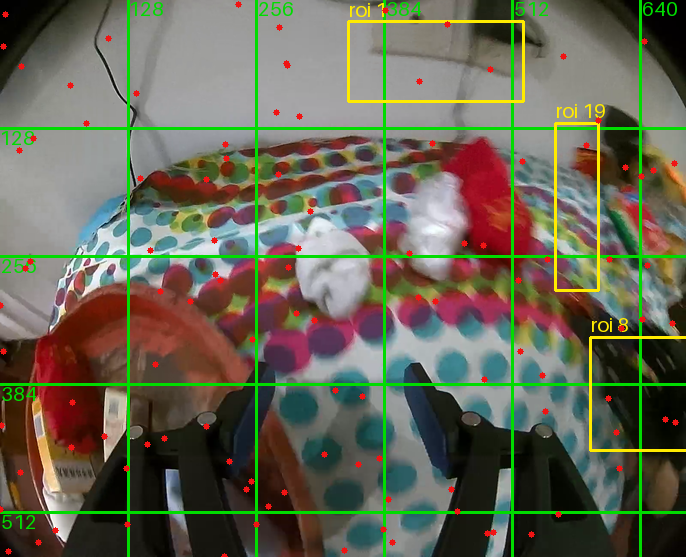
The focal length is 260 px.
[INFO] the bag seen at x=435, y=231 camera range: 7 in
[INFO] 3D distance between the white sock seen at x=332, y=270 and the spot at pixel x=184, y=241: 6 in
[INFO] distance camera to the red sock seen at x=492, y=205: 7 in
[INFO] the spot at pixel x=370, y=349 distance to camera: 7 in
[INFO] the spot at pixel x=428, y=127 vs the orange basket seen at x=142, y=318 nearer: the orange basket seen at x=142, y=318
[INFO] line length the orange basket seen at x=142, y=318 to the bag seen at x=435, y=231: 9 in
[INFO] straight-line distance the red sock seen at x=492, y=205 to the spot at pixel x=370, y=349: 6 in
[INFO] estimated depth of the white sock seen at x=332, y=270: 6 in
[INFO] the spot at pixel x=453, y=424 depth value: 3 in
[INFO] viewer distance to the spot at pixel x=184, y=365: 6 in
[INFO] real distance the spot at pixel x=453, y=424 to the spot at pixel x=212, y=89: 12 in
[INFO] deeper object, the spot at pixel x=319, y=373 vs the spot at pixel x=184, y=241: the spot at pixel x=184, y=241
